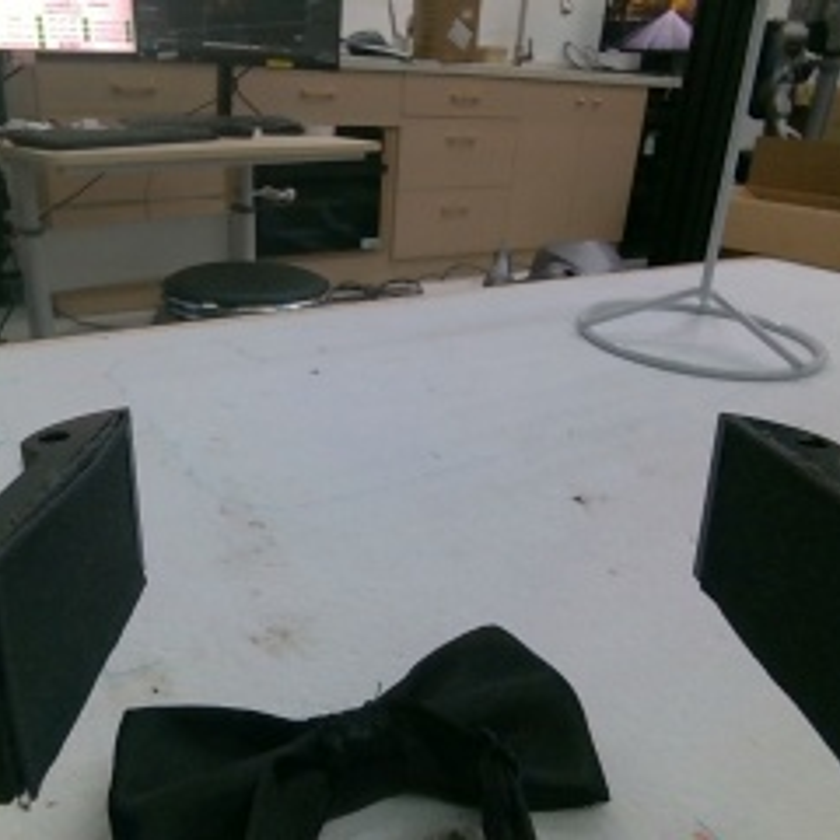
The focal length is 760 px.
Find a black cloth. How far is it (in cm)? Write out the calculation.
Position in the image: (474, 736)
Edges: (120, 733), (586, 733)
Apparent size = 586 - 120 = 466 px
True size ≈ 9.7 cm
Depth = focal length * true size / apparent size = 760 * 9.7 / 466 = 15.8 cm
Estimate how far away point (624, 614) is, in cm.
21.3
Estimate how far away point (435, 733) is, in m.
0.151
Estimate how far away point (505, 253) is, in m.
3.064
